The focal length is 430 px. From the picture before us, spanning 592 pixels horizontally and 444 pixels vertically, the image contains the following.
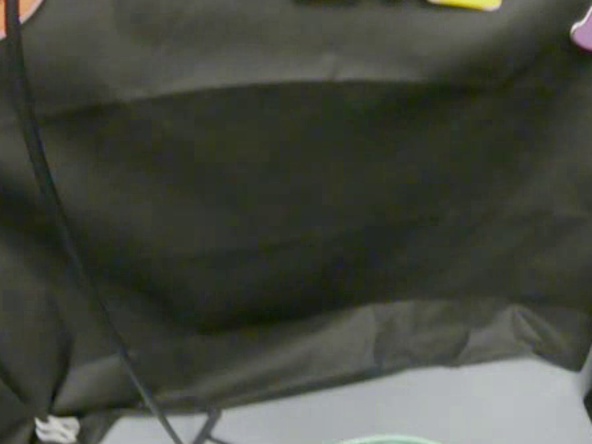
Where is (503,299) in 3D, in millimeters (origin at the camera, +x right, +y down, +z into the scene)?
(530, 209, 977)

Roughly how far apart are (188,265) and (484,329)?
79.3cm

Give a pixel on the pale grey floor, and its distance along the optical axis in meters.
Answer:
(423,407), 1.059 meters

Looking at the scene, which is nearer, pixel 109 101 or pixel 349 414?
pixel 109 101

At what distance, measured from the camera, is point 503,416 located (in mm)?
1004

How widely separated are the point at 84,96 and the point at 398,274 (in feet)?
2.443

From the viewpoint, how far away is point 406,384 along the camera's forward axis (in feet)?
3.717

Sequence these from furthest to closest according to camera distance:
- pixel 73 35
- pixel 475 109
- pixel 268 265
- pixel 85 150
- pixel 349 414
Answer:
pixel 349 414 → pixel 268 265 → pixel 475 109 → pixel 85 150 → pixel 73 35

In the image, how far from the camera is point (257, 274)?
0.840m

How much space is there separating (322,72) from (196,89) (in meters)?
0.198

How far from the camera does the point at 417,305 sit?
39.44 inches

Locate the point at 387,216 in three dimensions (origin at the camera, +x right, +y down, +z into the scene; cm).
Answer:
(17.8, -1.6, 82.1)

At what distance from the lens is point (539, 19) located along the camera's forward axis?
582 millimetres

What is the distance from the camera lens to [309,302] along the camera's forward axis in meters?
0.920

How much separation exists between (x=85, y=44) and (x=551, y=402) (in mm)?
1510

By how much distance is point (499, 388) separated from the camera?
1.091 m

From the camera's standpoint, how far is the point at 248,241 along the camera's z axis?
789 mm

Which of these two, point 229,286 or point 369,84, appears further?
point 229,286
